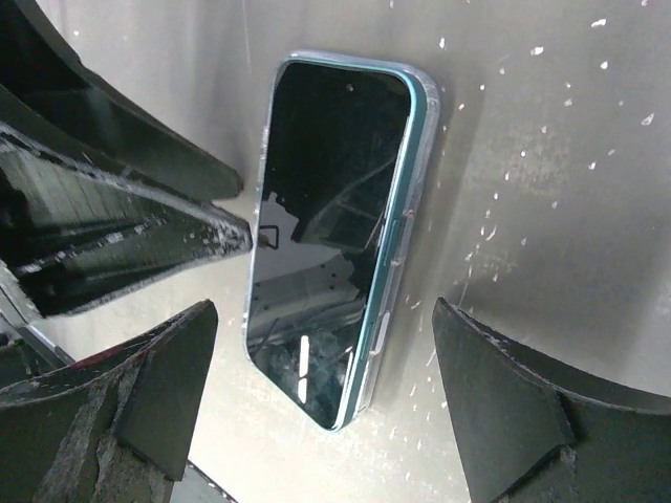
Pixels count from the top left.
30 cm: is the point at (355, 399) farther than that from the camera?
No.

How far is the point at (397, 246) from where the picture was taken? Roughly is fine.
15 cm.

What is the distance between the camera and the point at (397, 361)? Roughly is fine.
17 cm.

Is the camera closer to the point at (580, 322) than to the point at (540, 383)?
No.

